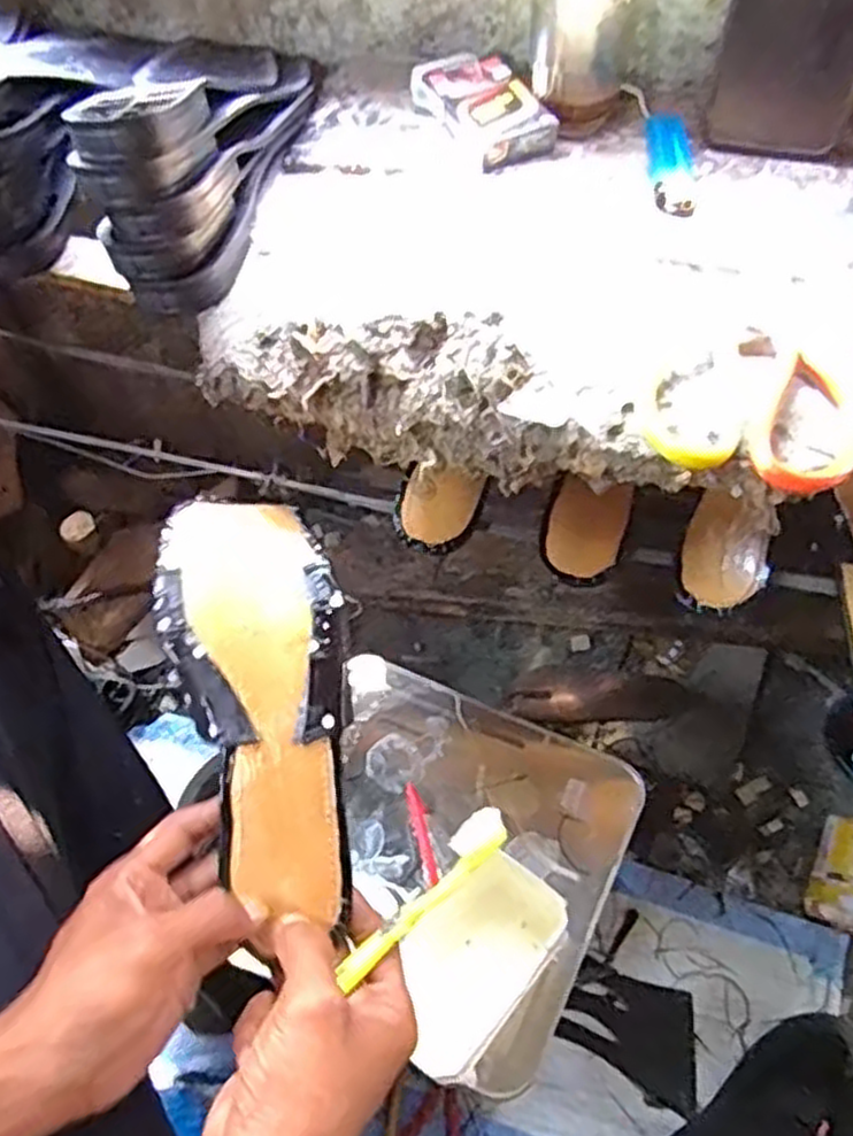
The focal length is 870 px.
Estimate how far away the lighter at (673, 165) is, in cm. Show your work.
Endpoints: (665, 113), (676, 216)
Real size: about 6.1 cm
Size in the image = sqrt((676 - 665)^2 + (216 - 113)^2) = 104 px
Depth = focal length * real size / size in the image = 870 * 6.1 / 104 = 51.0 cm
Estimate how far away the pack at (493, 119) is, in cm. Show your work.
Endpoints: (432, 60), (539, 156)
Real size: about 8.8 cm
Size in the image = sqrt((539 - 432)^2 + (156 - 60)^2) = 144 px
Depth = focal length * real size / size in the image = 870 * 8.8 / 144 = 53.2 cm
